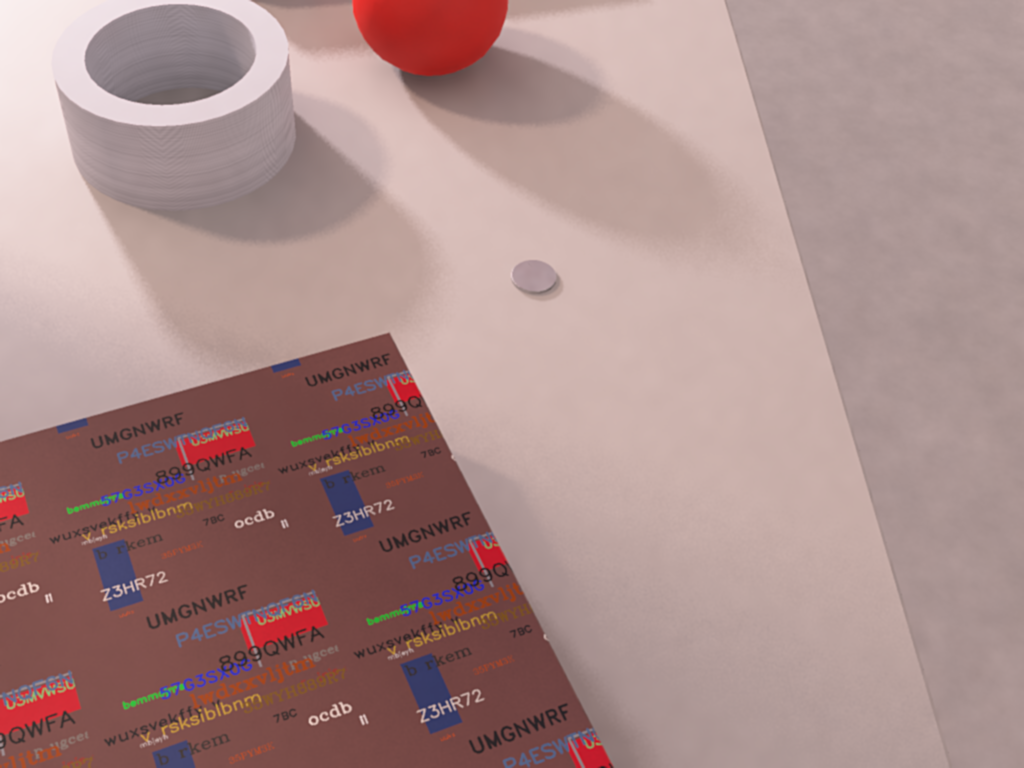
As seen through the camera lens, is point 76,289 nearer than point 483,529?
No

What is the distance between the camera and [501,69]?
718 millimetres

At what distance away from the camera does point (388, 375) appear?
507 mm

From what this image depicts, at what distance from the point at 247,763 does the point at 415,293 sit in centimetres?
25.4

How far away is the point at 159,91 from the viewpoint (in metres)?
0.693

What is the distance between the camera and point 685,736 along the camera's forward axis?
1.568ft

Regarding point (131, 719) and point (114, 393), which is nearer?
point (131, 719)

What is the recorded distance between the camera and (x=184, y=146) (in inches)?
24.08

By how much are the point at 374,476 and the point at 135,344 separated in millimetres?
159

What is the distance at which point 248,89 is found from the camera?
621 mm

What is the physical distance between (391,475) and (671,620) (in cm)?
11.6

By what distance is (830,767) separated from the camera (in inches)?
18.62

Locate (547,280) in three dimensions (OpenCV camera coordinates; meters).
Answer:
(0.015, -0.045, 0.616)

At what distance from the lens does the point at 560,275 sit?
62.2 centimetres

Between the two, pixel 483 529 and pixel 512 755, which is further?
pixel 483 529

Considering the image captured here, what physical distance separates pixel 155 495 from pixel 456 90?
0.313 m

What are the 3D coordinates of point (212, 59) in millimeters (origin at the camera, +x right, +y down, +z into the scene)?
(-144, -156, 683)

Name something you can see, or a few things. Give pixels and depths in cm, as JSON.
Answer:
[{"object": "coin", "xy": [533, 277], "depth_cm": 61.7}]
